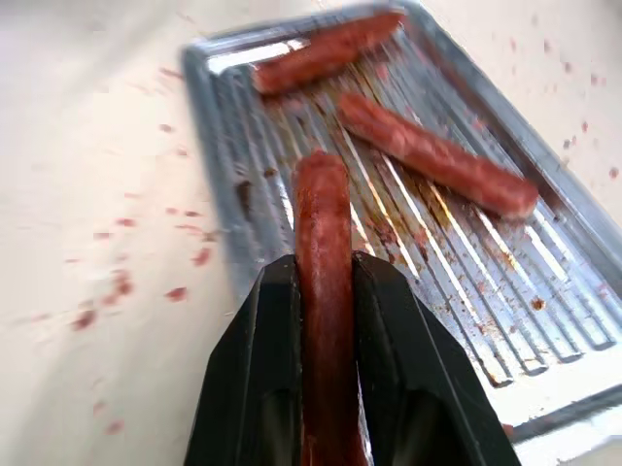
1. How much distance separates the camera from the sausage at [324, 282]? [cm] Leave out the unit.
8
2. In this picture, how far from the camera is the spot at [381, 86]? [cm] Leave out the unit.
21
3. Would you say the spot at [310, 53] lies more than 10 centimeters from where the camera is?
Yes.
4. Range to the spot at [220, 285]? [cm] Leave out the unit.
16
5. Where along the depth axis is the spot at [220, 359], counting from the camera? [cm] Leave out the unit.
6
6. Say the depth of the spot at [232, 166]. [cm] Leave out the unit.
18
